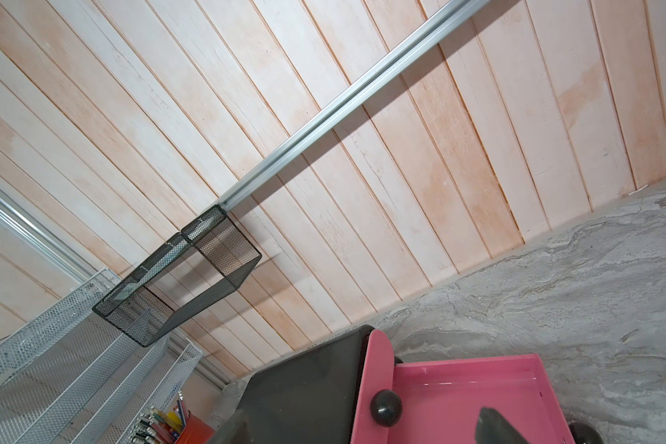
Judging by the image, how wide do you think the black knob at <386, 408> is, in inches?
about 1.2in
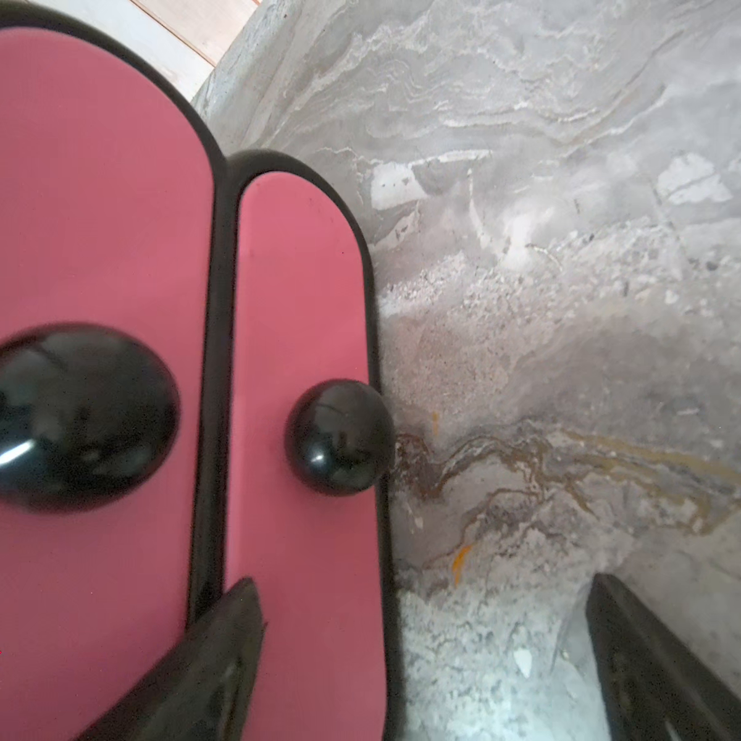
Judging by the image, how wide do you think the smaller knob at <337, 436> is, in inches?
about 1.1in
